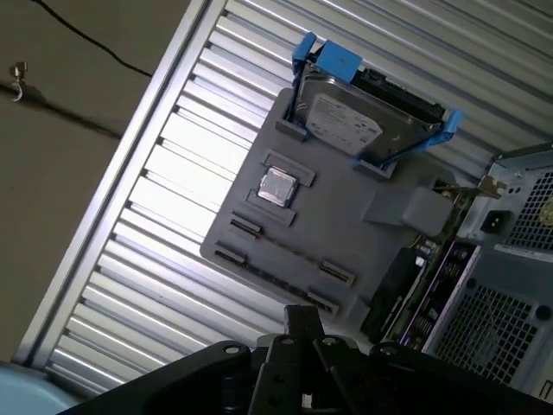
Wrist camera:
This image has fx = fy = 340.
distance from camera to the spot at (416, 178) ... 371mm
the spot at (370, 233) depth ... 370mm
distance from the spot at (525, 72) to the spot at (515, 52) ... 25mm
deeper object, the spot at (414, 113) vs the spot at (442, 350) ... the spot at (442, 350)
